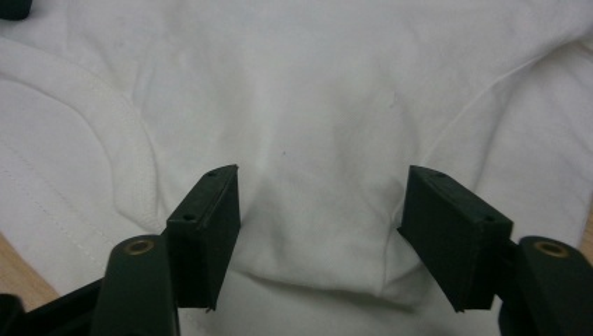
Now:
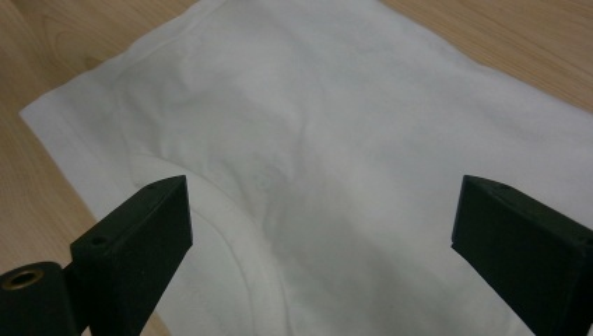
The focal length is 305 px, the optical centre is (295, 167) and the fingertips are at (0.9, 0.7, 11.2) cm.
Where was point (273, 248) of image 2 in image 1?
[142, 113]
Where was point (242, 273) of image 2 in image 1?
[104, 145]
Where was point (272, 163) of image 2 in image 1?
[140, 26]
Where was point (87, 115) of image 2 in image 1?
out of view
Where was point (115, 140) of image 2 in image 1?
out of view
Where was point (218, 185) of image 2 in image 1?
[81, 64]
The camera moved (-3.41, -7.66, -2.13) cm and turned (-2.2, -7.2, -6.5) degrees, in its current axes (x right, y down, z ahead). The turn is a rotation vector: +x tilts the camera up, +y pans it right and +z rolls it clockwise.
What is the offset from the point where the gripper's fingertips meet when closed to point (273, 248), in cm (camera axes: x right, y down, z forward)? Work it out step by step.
Match in image 1: (142, 113)
Lens distortion: small
With the camera's turn undone = (142, 113) rotated by (2.2, 7.2, 6.5) degrees = (194, 90)
Disparity in y = 90 - 248 = -158 px
Pixels from centre = 90 - 167 = -77 px
Depth = (focal length * move down - pixels from centre * move ahead) / disparity = (305 * (-7.66) - (-77) * (-2.13)) / (-158) = (-2336.3 - 164.01) / (-158) = -2500.31 / (-158) = 15.8 cm
Right of the camera = (x - centre x) * depth / focal length = (273 - 295) * 15.8 / 305 = -1.1 cm
Down from the camera = (y - centre y) * depth / focal length = (248 - 167) * 15.8 / 305 = 4.2 cm
Offset = (right, down, depth) - fingertips = (-1.1, 4.2, 15.8) - (0.9, 0.7, 11.2) = (-2.0, 3.5, 4.6) cm
Would the fingertips close on that exact spot? no
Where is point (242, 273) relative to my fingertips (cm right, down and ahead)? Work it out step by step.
Match in image 1: (104, 145)
Lens distortion: small
With the camera's turn undone = (104, 145) rotated by (2.2, 7.2, 6.5) degrees = (157, 117)
Disparity in y = 117 - 273 = -156 px
Pixels from centre = 117 - 167 = -50 px
Depth = (focal length * move down - pixels from centre * move ahead) / disparity = (305 * (-7.66) - (-50) * (-2.13)) / (-156) = (-2336.3 - 106.5) / (-156) = -2442.8 / (-156) = 15.7 cm
Right of the camera = (x - centre x) * depth / focal length = (242 - 295) * 15.7 / 305 = -2.7 cm
Down from the camera = (y - centre y) * depth / focal length = (273 - 167) * 15.7 / 305 = 5.5 cm
Offset = (right, down, depth) - fingertips = (-2.7, 5.5, 15.7) - (0.9, 0.7, 11.2) = (-3.6, 4.8, 4.5) cm
Would the fingertips close on that exact spot? no
